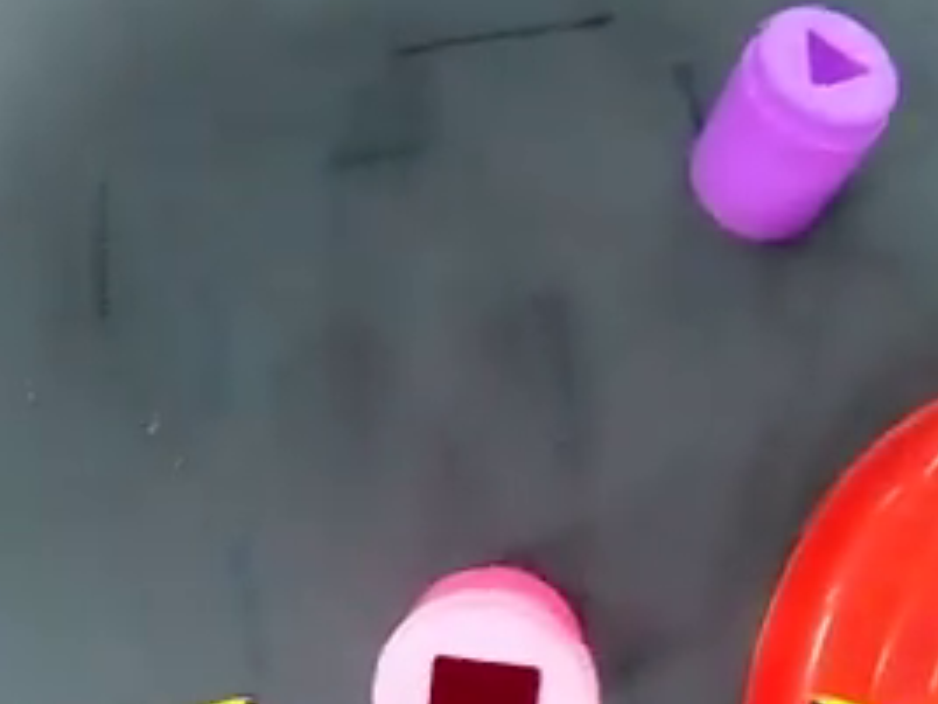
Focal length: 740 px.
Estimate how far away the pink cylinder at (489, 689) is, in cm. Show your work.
True span: about 3.5 cm
Edge pixels: (372, 689), (596, 689)
Span in the image = 596 - 372 = 224 px
Depth = focal length * true span / span in the image = 740 * 3.5 / 224 = 11.6 cm
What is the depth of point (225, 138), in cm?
16.8
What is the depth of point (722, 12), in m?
0.177
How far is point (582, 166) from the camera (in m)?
0.170
